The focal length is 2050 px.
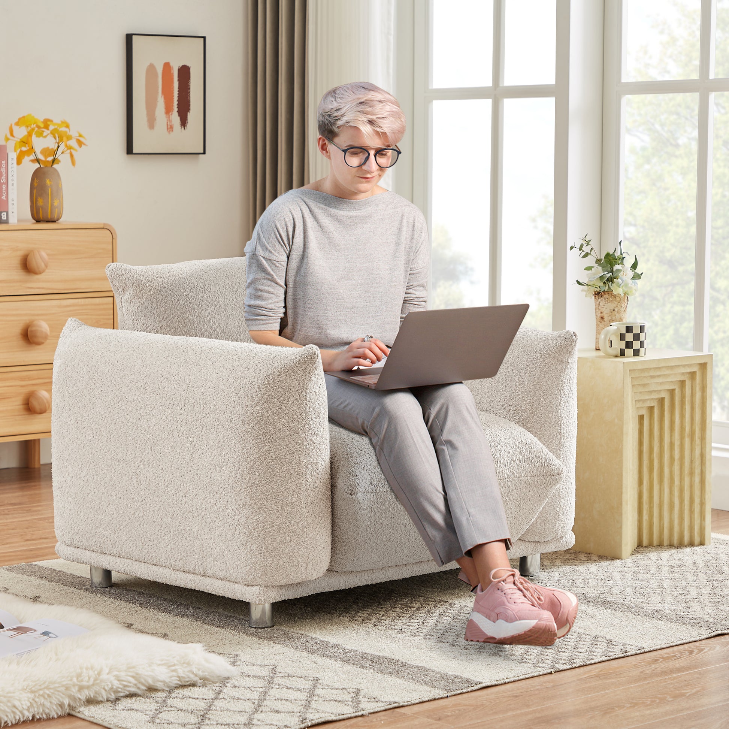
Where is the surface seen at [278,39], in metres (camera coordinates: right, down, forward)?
(-0.32, -1.21, 7.63)

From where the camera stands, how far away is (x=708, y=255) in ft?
20.5

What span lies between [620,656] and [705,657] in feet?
0.53

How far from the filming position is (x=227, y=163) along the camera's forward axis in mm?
7837

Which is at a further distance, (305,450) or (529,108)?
(529,108)

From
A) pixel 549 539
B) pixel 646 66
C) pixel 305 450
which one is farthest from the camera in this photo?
pixel 646 66

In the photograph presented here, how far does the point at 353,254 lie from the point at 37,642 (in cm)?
123

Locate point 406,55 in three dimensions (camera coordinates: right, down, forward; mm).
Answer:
(152, -1122, 7434)

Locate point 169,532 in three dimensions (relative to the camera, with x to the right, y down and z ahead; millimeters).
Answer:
(-392, 338, 4124)

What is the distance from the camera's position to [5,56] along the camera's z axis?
6.96 meters

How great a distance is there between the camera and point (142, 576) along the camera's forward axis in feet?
14.0

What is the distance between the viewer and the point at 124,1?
733cm

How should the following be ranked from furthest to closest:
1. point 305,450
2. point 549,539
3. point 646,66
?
1. point 646,66
2. point 549,539
3. point 305,450

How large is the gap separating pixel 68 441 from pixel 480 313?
3.52ft

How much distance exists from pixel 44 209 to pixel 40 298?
0.31 m

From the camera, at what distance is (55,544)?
5333 millimetres

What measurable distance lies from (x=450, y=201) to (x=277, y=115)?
79 cm

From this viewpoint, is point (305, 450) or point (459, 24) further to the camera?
point (459, 24)

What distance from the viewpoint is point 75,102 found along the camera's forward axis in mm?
7219

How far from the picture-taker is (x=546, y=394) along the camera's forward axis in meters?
4.62

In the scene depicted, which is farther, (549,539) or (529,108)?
(529,108)

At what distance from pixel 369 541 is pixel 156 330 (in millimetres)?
863

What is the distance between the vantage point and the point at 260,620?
13.2 feet
